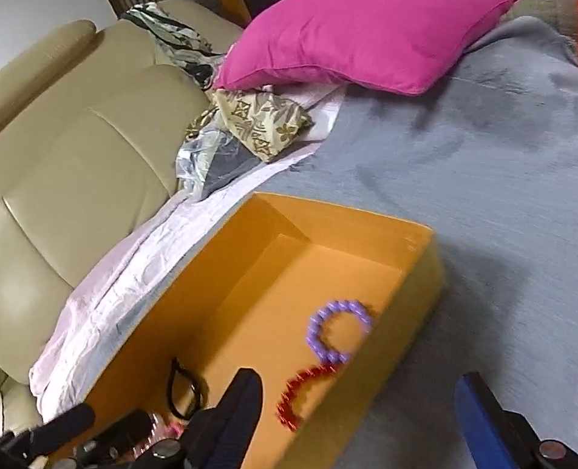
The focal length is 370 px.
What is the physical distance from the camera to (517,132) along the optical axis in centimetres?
37.2

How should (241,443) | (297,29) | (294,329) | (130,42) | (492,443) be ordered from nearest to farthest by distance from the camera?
(492,443), (241,443), (294,329), (297,29), (130,42)

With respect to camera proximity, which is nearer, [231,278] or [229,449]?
[229,449]

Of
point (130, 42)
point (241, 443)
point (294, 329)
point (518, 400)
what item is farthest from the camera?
point (130, 42)

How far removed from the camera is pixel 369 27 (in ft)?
1.255

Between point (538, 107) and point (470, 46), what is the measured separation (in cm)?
14.5

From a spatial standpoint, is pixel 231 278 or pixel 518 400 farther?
pixel 231 278

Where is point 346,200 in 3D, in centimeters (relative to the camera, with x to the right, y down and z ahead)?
(6.1, -3.7, 39.8)

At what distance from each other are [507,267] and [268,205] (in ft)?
0.759

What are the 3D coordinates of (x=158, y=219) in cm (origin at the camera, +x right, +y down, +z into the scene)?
(-22.6, -2.9, 62.0)

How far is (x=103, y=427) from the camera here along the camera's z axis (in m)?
0.293

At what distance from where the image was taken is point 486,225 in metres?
0.296

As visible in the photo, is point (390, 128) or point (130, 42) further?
point (130, 42)

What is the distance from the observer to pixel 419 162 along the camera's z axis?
410 mm

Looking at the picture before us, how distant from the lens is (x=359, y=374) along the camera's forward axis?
0.675 ft

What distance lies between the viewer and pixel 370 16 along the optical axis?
39.1cm

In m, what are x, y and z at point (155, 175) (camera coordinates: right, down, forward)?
(-0.247, -0.111, 0.654)

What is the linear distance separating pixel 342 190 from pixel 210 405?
0.854 ft

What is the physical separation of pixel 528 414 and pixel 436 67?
1.115ft

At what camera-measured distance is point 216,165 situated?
599mm

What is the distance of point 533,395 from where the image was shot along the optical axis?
18.0 cm

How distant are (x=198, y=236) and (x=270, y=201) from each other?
0.175 meters

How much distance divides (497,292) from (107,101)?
743 mm
